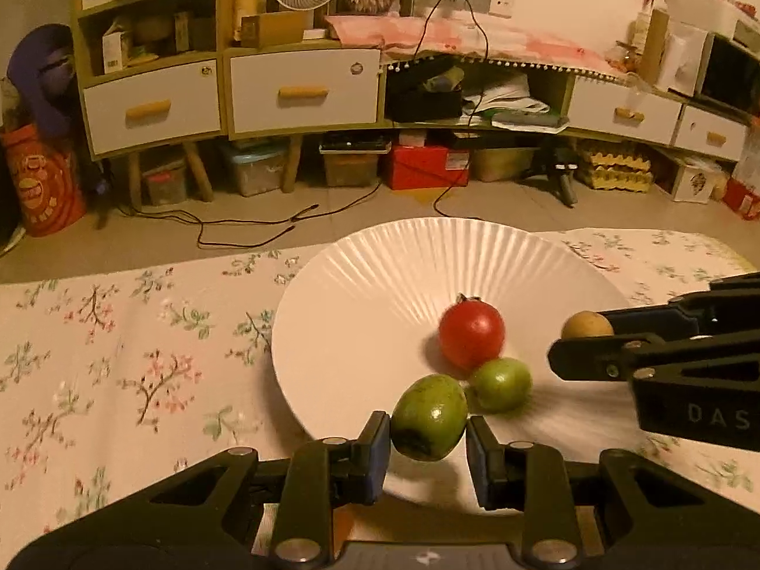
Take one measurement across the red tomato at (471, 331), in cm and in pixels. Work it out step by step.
Actual size ≈ 4.0 cm
Edge pixels: (443, 356), (497, 310)
Apparent size = √((497 − 443)² + (356 − 310)²) = 71 px
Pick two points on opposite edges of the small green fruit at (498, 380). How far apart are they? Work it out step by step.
Actual size ≈ 2.9 cm
Edge pixels: (490, 361), (512, 411)
Apparent size = √((512 − 490)² + (411 − 361)²) = 55 px
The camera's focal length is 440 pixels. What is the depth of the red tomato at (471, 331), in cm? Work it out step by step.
Depth = focal length × actual size / apparent size = 440 × 4.0 / 71 = 24.8 cm
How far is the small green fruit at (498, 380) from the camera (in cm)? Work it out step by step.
Depth = focal length × actual size / apparent size = 440 × 2.9 / 55 = 23.2 cm
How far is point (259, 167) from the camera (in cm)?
103.0
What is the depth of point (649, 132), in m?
1.203
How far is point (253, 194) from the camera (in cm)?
107.4
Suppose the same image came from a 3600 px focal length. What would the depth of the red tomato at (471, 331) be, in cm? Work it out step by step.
Depth = focal length × actual size / apparent size = 3600 × 4.0 / 71 = 202.8 cm
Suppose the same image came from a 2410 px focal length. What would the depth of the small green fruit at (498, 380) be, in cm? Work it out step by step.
Depth = focal length × actual size / apparent size = 2410 × 2.9 / 55 = 127.1 cm
